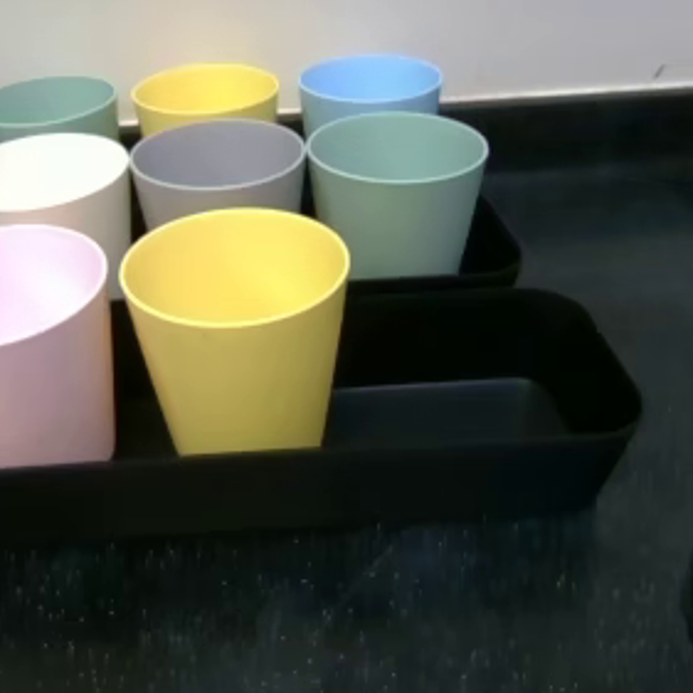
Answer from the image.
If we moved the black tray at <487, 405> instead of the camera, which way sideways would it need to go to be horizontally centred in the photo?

left

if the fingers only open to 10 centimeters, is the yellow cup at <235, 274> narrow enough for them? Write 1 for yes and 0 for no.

1

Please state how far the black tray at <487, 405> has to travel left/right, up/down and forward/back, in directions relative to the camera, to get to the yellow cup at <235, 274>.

10.0 centimeters to the left, 5.2 centimeters up, 2.8 centimeters back

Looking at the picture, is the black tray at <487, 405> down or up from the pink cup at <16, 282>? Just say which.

down

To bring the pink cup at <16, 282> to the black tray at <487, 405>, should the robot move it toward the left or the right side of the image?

right

